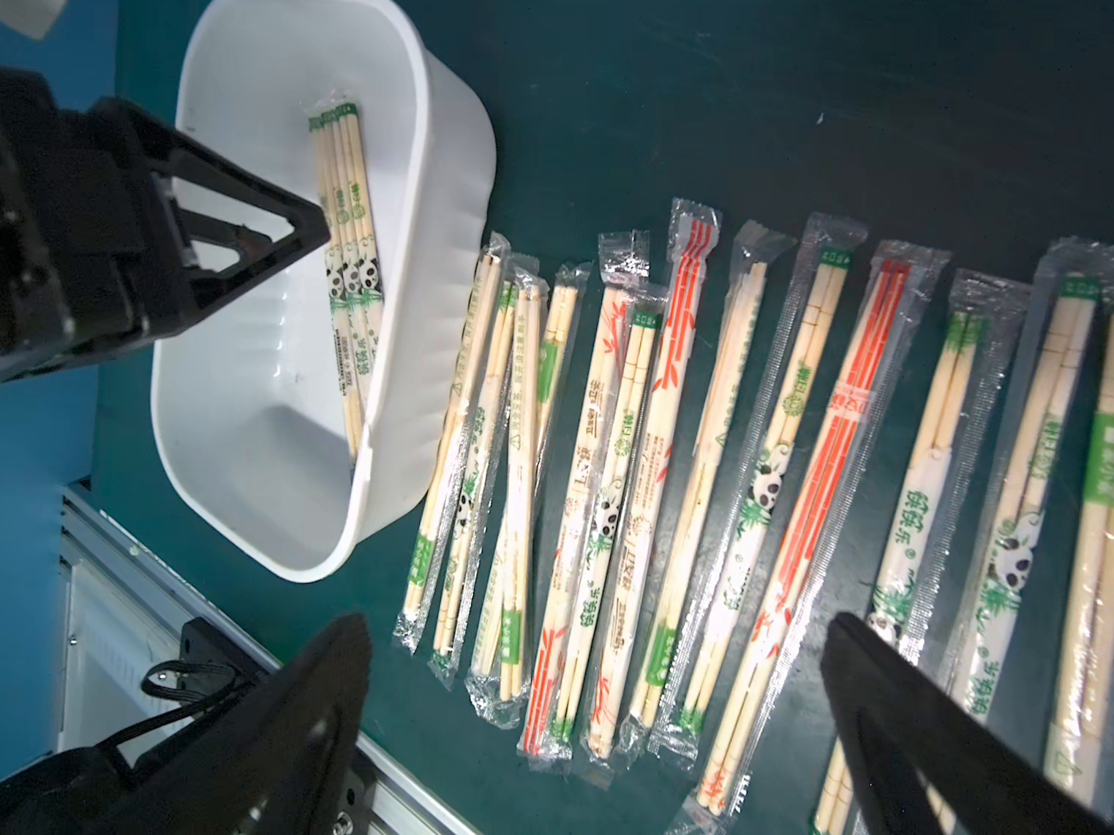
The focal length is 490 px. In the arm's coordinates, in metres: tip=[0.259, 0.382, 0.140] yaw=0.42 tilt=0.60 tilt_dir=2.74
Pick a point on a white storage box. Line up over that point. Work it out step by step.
White storage box: at (286, 41)
Spot straight below the gripper: (711, 495)
Gap right in the picture ≈ -0.208 m
Gap up in the picture ≈ 0.201 m
Picture right, in the arm's axes = (cos(yaw), sin(yaw)) = (cos(0.42), sin(0.42)) = (0.913, 0.408)
Picture up, in the arm's axes = (-sin(yaw), cos(yaw)) = (-0.408, 0.913)
Move = gap right · picture right + gap up · picture up = -0.208 · (0.913, 0.408) + 0.201 · (-0.408, 0.913) = (-0.272, 0.099) m
Goal = tip + move = (0.259, 0.382) + (-0.272, 0.099) = (-0.013, 0.481) m
Distance to move = √((-0.272)² + 0.099²) = 0.289 m
Already lined up (within 0.02 m)? 0.289 ≥ 0.02, so no
